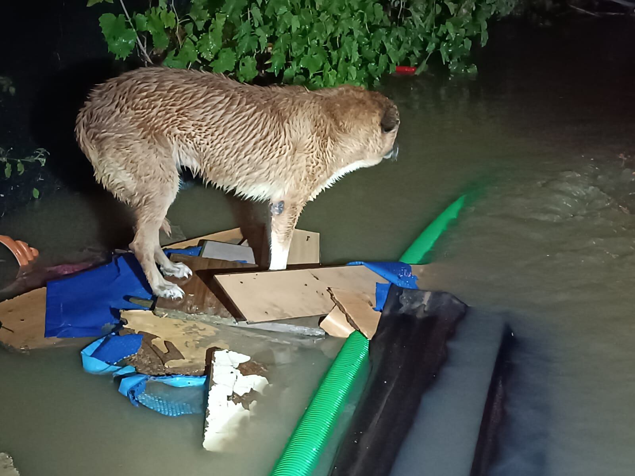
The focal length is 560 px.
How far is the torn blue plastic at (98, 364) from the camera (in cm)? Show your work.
Endpoints: (95, 340), (113, 373)
True span ≈ 17.7 cm
Span in the image = √((113 − 95)² + (373 − 340)²) = 38 px
Distance from the camera = focal length × true span ÷ span in the image = 560 × 17.7 ÷ 38 = 260.8 cm
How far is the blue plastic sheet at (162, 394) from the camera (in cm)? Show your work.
Endpoints: (119, 391), (205, 393)
True span ≈ 39.3 cm
Span in the image = √((205 − 119)² + (393 − 391)²) = 86 px
Distance from the camera = focal length × true span ÷ span in the image = 560 × 39.3 ÷ 86 = 255.9 cm
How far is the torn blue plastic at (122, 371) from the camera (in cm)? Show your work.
Endpoints: (111, 374), (135, 370)
True span ≈ 11.4 cm
Span in the image = √((135 − 111)² + (374 − 370)²) = 24 px
Distance from the camera = focal length × true span ÷ span in the image = 560 × 11.4 ÷ 24 = 266.0 cm
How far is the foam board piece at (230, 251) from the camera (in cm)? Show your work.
Endpoints: (201, 248), (254, 255)
True span ≈ 32.7 cm
Span in the image = √((254 − 201)² + (255 − 248)²) = 53 px
Distance from the camera = focal length × true span ÷ span in the image = 560 × 32.7 ÷ 53 = 345.5 cm
